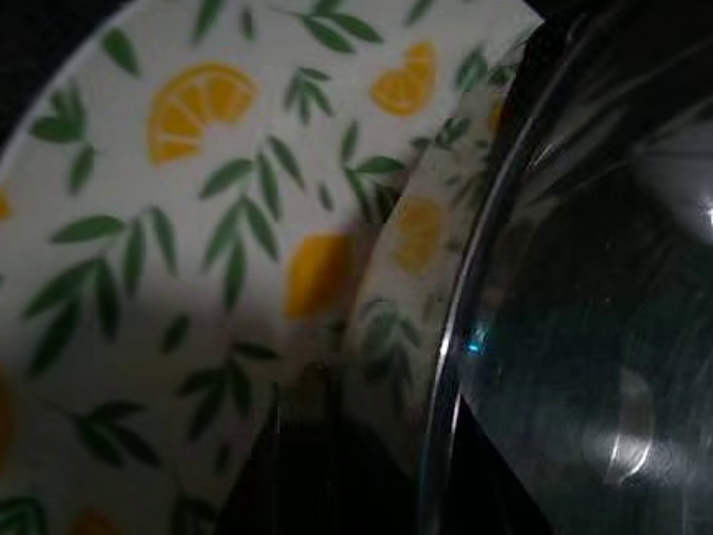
estimated depth of the point at [452, 54] - 0.142 m
Distance (the point at [214, 160], the point at [303, 302]) - 0.030 m
the point at [406, 86] to the point at [646, 288] dist - 0.063 m
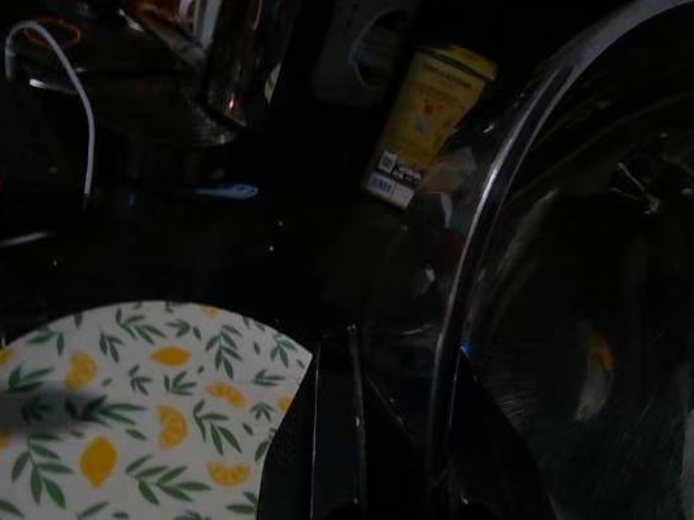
estimated depth of the point at [454, 441] - 0.069 m
Distance (the point at [489, 221], the point at [79, 411]) - 0.221 m
the point at [597, 432] to the point at [454, 441] dist - 0.104 m
